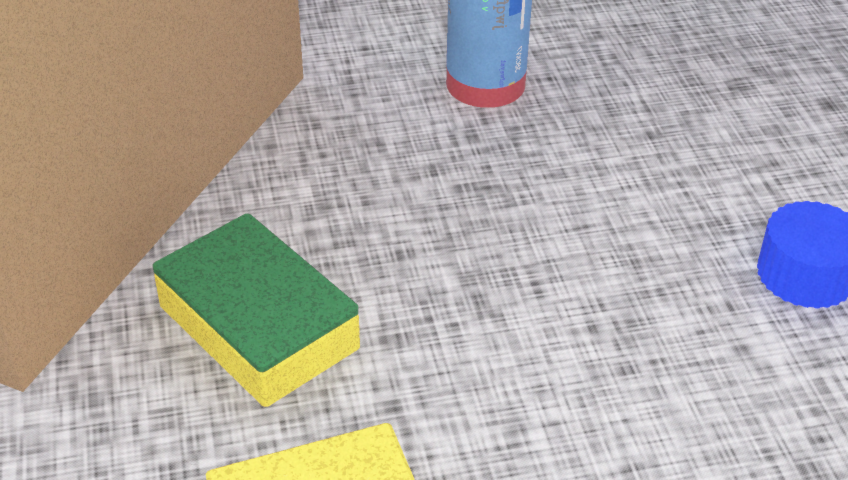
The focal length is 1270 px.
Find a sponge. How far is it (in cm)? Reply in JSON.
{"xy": [257, 308], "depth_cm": 64.1}
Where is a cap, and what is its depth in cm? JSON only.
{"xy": [806, 254], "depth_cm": 67.6}
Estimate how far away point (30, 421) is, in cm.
62.8
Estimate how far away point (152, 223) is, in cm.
71.3
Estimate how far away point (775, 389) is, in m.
0.647
